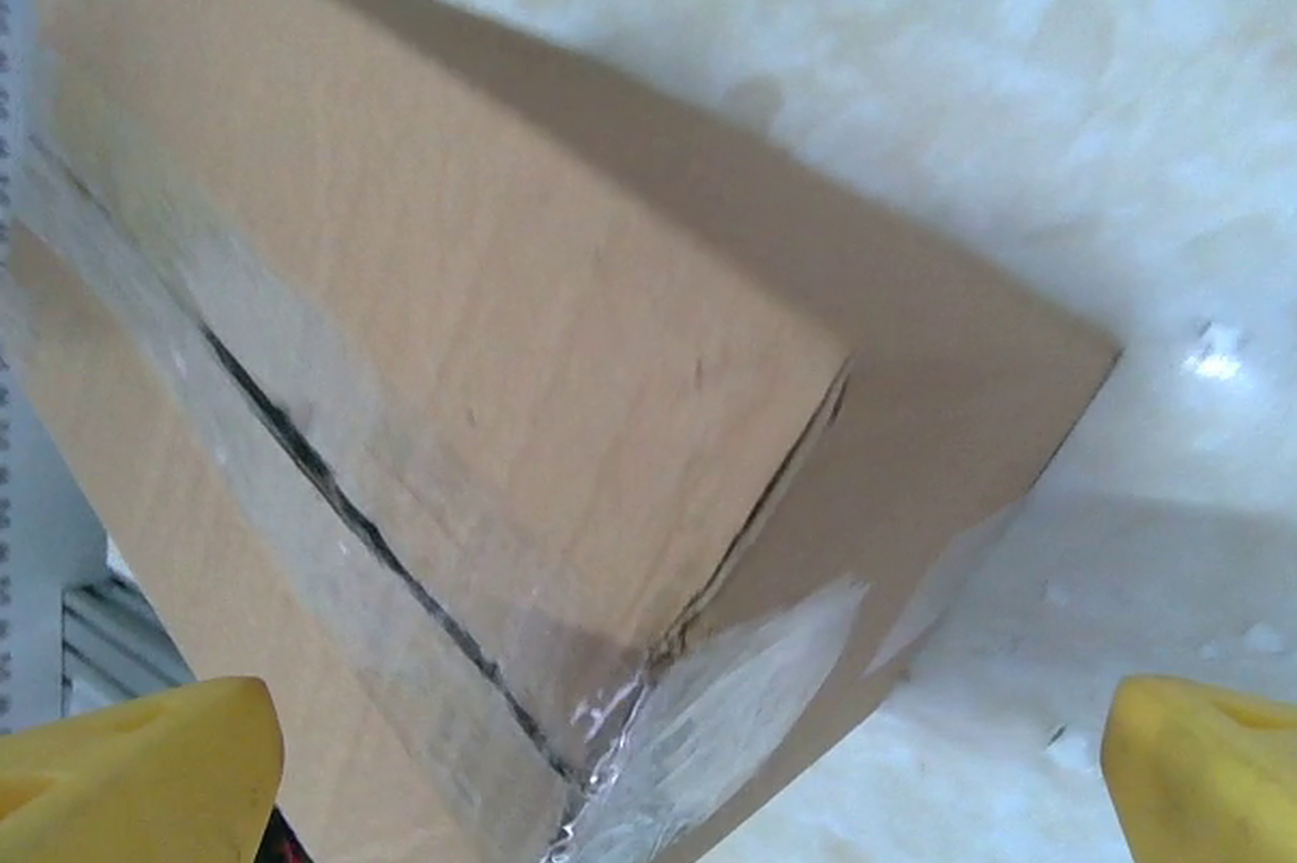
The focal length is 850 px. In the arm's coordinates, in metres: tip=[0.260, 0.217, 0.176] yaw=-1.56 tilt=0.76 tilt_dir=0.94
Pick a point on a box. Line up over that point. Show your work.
Box: at (503, 413)
Going straight down, the gripper lands at: (1065, 517)
Error right in the image ≈ -0.033 m
Error up in the image ≈ 0.032 m
Image right, in the arm's axes = (cos(yaw), sin(yaw)) = (cos(-1.56), sin(-1.56)) = (0.011, -1.000)
Image up, in the arm's axes = (-sin(yaw), cos(yaw)) = (1.000, 0.011)
Move = error right × image right + error up × image up = -0.033 × (0.011, -1.000) + 0.032 × (1.000, 0.011) = (0.032, 0.033) m
Goal = tip + move = (0.260, 0.217) + (0.032, 0.033) = (0.292, 0.250) m
Length of the move = √(0.032² + 0.033²) = 0.046 m
Already lined up (within 0.02 m)? 0.046 ≥ 0.02, so no
